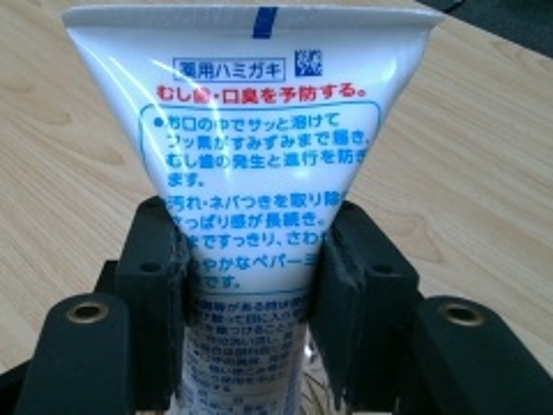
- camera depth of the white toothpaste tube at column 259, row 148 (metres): 0.087
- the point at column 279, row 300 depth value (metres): 0.091
